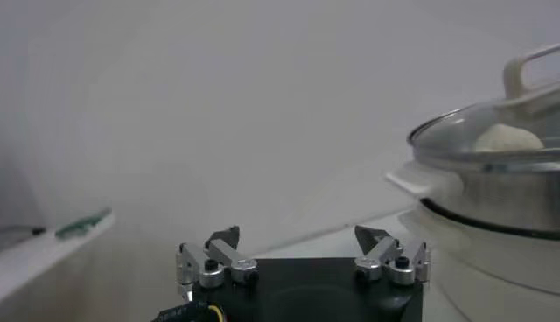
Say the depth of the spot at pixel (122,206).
I'd say 0.645m.
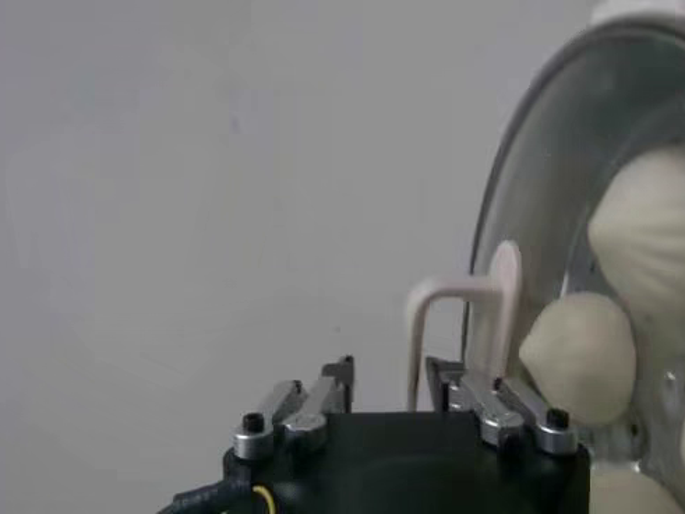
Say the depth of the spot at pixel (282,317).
I'd say 0.540m.
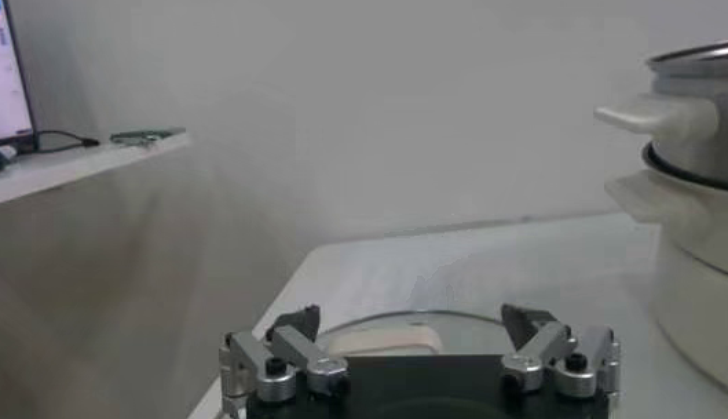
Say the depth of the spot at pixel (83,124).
I'd say 0.754m.
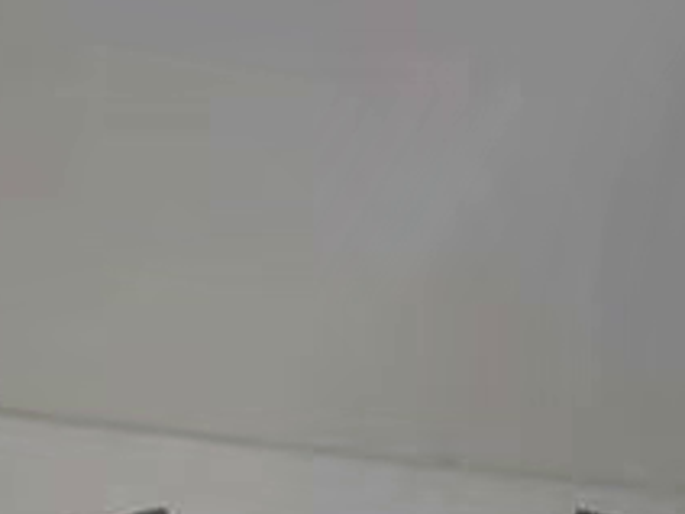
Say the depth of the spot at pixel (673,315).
I'd say 0.653m.
